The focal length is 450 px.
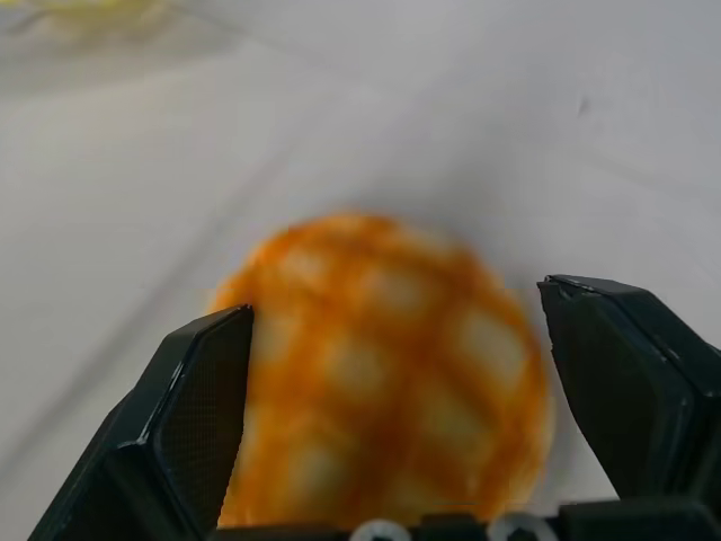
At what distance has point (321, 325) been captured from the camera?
89 mm

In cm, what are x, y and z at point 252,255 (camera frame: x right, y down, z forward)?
(-2.9, -0.4, 12.5)

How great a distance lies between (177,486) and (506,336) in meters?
0.07

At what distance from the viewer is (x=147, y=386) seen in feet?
0.22

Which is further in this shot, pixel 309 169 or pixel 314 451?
pixel 309 169

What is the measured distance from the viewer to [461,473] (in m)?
0.08

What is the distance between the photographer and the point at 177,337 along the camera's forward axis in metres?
0.08

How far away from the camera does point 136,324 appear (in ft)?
0.40

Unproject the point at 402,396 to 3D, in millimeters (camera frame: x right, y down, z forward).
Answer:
(9, 23, 81)

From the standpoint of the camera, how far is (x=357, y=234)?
0.10 metres

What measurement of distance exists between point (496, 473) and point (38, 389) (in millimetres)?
112

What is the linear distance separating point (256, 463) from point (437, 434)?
0.116ft

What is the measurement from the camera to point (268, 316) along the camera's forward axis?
0.10 metres

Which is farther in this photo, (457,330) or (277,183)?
(277,183)

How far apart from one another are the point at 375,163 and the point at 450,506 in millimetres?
108

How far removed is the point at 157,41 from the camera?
0.18 metres

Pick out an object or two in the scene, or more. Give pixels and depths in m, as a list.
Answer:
- snack (383, 360): 0.084 m

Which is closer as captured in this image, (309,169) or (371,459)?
(371,459)
